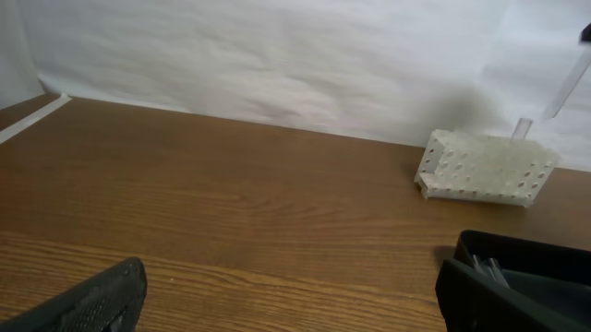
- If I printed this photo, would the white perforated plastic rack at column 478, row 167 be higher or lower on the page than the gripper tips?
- The white perforated plastic rack at column 478, row 167 is higher in the photo.
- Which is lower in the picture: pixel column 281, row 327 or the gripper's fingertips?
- Pixel column 281, row 327 is lower in the picture.
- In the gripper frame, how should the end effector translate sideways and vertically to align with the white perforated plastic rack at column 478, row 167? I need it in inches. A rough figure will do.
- Move the gripper 11 in to the right and 5 in down.
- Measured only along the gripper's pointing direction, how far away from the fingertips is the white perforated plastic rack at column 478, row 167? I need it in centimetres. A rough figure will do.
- That'd be 33 cm.
